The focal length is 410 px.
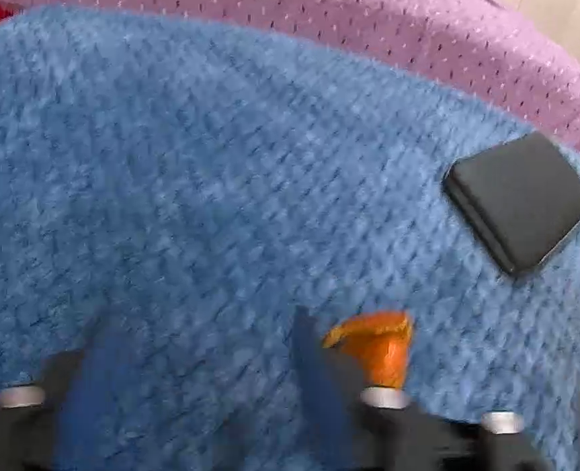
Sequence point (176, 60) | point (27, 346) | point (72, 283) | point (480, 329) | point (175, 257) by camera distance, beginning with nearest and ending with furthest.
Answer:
point (27, 346), point (72, 283), point (175, 257), point (480, 329), point (176, 60)

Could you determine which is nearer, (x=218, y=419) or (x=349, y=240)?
(x=218, y=419)

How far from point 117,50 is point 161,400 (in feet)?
0.730

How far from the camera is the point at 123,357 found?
0.131 metres

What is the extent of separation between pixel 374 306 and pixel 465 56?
2.651 feet

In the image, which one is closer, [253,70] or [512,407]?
[512,407]

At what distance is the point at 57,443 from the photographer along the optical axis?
59 millimetres

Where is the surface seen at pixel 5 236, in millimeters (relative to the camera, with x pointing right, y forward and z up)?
(-115, 141, -1)

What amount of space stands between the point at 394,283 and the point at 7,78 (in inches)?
9.79

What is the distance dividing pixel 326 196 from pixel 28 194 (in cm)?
14.3

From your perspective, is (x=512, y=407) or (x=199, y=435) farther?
(x=512, y=407)

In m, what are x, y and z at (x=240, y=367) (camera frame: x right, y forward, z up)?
(-0.016, 0.143, -0.047)

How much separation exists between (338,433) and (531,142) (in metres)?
0.299

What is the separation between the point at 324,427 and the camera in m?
0.082

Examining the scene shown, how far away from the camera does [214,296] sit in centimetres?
15.8

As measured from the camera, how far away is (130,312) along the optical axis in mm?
142

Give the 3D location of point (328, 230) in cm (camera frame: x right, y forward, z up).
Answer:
(1.8, 19.6, 0.2)

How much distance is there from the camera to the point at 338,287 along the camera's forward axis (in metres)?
0.178

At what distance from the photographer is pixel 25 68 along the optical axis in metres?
0.207

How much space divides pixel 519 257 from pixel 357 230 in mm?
102

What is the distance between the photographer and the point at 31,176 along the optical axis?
163 millimetres

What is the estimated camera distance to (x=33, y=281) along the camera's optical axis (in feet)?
0.443

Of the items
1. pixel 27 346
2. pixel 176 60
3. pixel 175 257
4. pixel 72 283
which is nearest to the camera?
pixel 27 346
